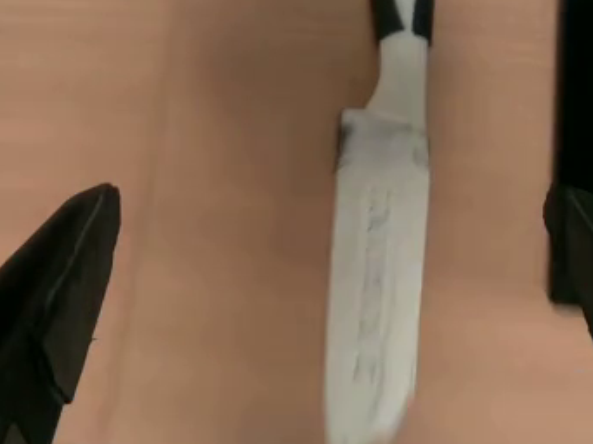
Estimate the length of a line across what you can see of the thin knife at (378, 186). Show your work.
Actual size ≈ 4.3 cm
Endpoints: (336, 183), (429, 190)
Apparent size = √((429 - 336)² + (190 - 183)²) = 93 px
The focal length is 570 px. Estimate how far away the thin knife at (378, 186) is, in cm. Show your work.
Distance = focal length · actual size / apparent size = 570 · 4.3 / 93 = 26.4 cm
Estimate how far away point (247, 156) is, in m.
0.287
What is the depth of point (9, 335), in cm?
8.1
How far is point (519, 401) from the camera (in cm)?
25.9
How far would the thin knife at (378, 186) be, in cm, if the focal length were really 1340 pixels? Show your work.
Distance = focal length · actual size / apparent size = 1340 · 4.3 / 93 = 62.0 cm
